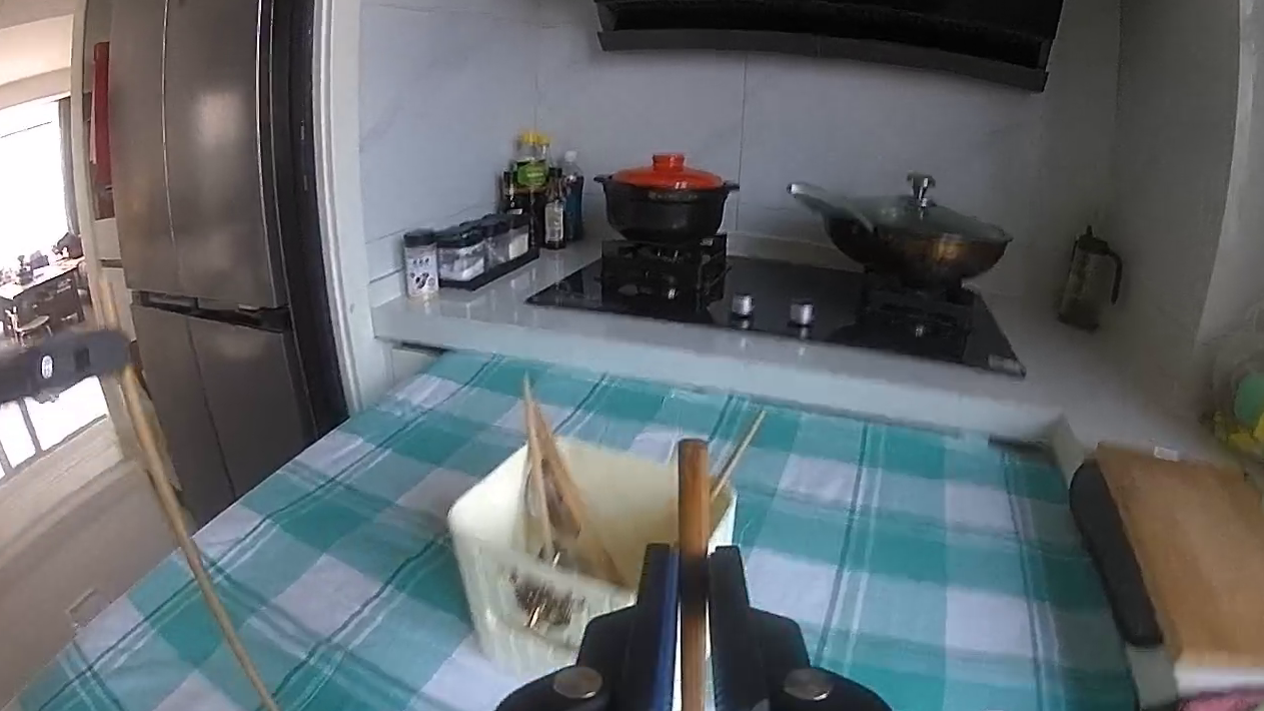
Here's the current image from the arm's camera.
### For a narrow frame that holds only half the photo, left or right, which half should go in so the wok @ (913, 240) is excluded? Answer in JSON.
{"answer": "left"}

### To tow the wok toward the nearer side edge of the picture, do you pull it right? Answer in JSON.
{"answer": "yes"}

